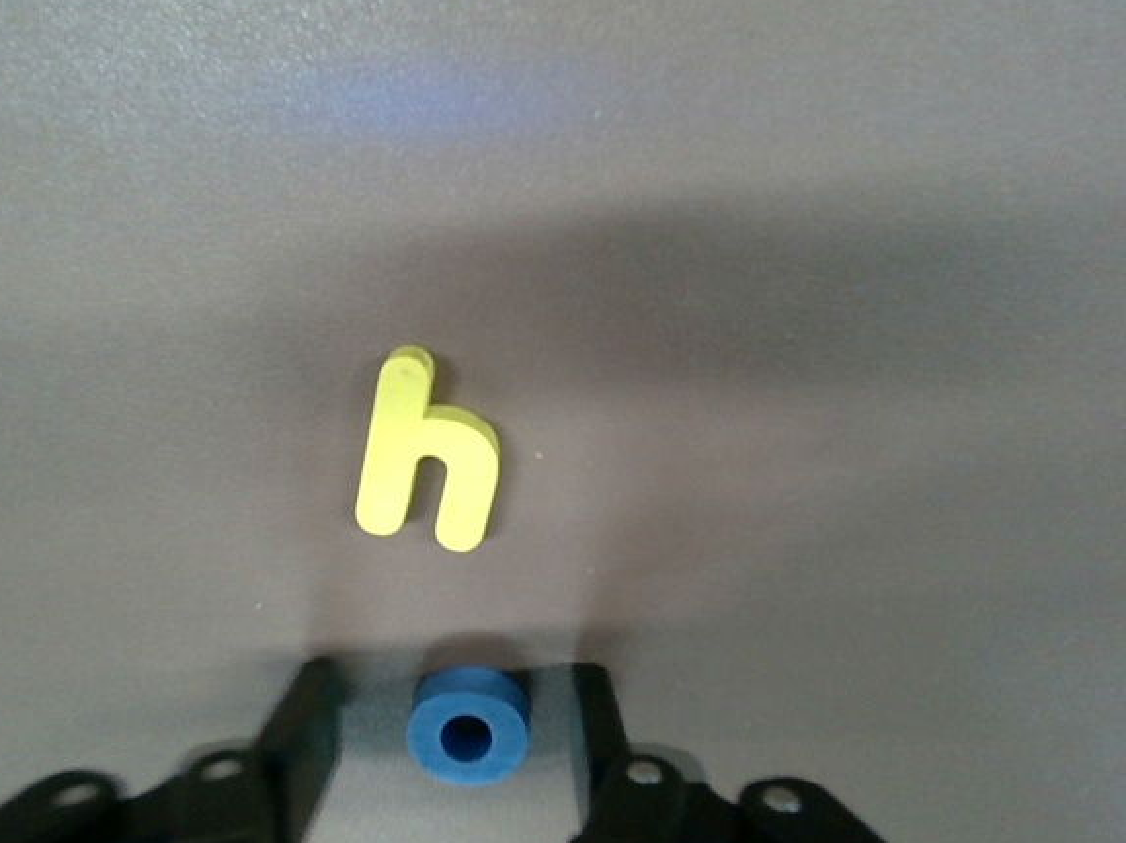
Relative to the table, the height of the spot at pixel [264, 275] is 0.000 m.
